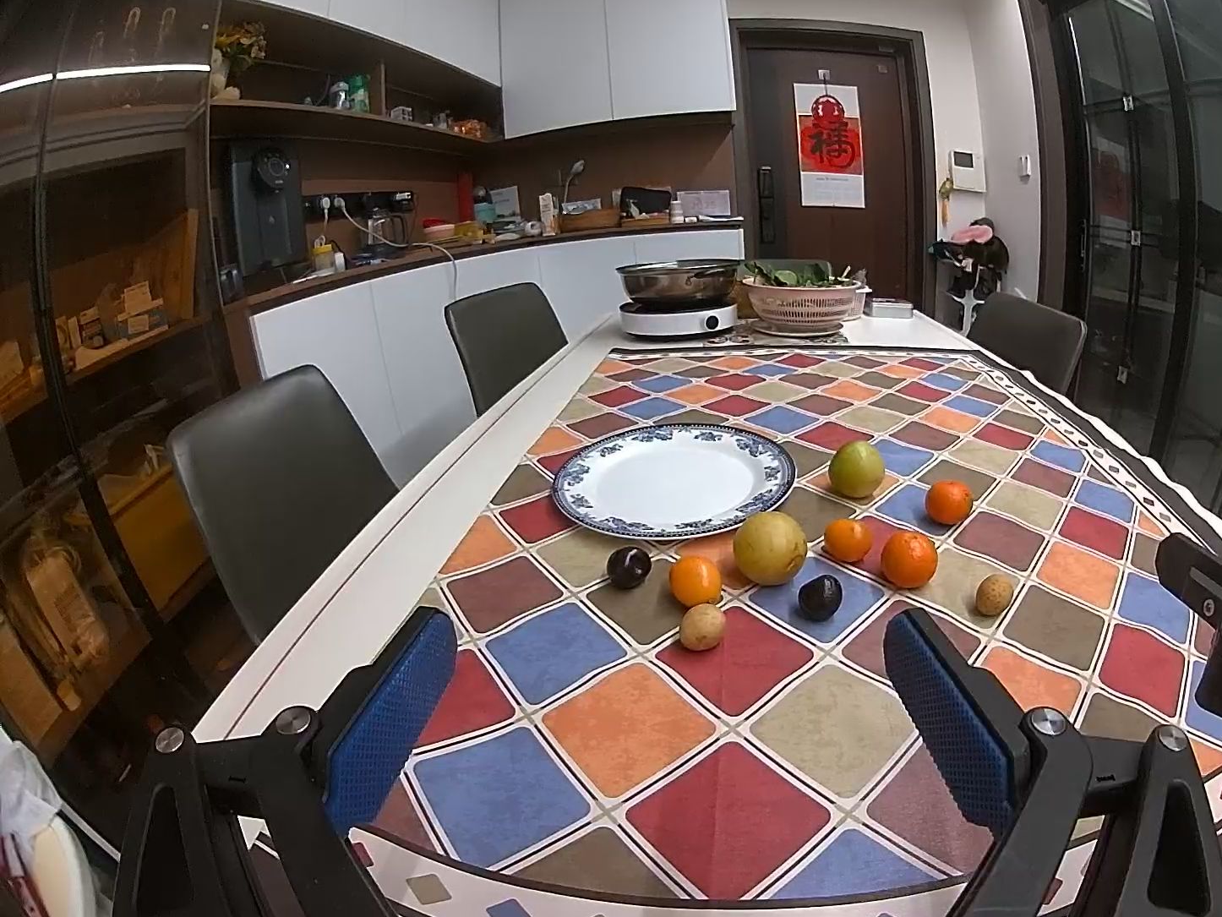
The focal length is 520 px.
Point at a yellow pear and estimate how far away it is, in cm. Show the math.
Position in the image: (770, 548)
Edges: (733, 553), (807, 545)
Size in pixels = √((807 - 733)² + (553 - 545)²) = 74 px
Actual size ≈ 4.8 cm
Distance = focal length · actual size / size in pixels = 520 · 4.8 / 74 = 33.7 cm
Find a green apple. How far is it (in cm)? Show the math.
Position in the image: (856, 470)
Edges: (856, 439), (856, 499)
Size in pixels = 499 - 439 = 60 px
Actual size ≈ 5.0 cm
Distance = focal length · actual size / size in pixels = 520 · 5.0 / 60 = 43.3 cm
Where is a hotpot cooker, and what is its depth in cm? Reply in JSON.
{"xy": [677, 305], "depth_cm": 101.4}
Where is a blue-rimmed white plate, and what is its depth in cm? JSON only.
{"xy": [674, 480], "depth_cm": 47.8}
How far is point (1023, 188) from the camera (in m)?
1.595
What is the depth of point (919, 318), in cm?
120.0
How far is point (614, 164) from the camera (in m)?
2.132
